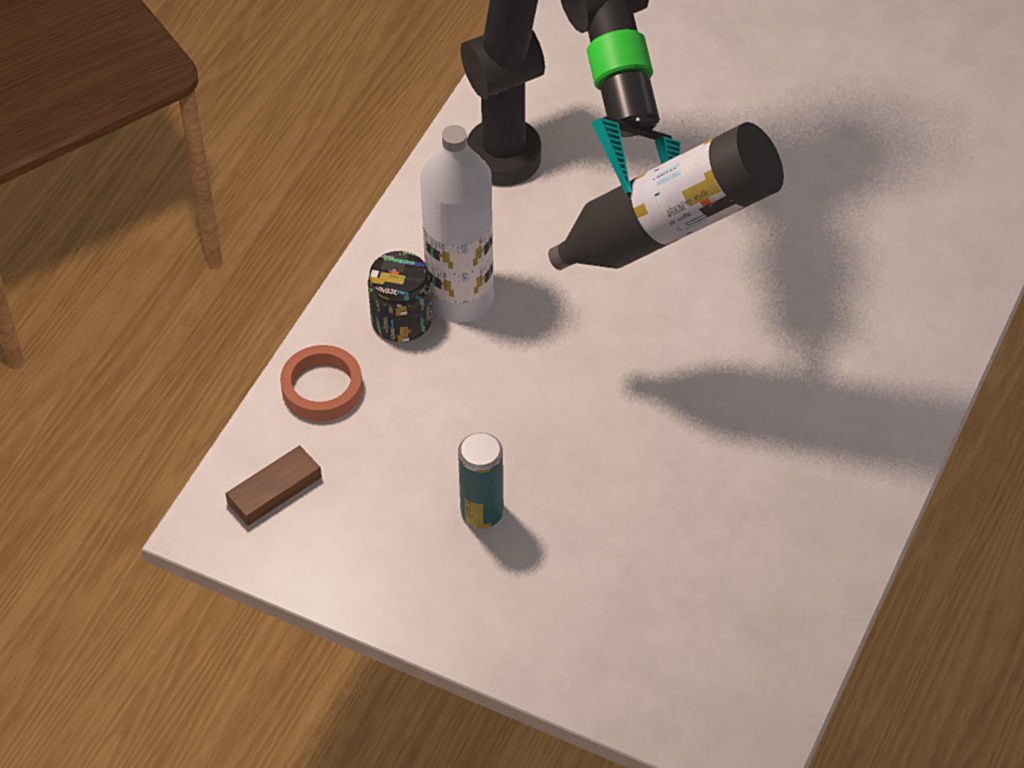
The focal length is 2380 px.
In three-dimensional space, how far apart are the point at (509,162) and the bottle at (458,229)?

0.29m

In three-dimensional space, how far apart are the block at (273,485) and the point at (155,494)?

0.95m

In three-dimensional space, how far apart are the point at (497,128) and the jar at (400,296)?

0.31m

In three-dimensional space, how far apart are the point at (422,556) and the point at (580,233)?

0.43m

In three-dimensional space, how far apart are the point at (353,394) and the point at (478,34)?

1.58m

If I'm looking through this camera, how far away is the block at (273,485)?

2.90m

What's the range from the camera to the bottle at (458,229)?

2.93m

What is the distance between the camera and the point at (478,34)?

4.41m

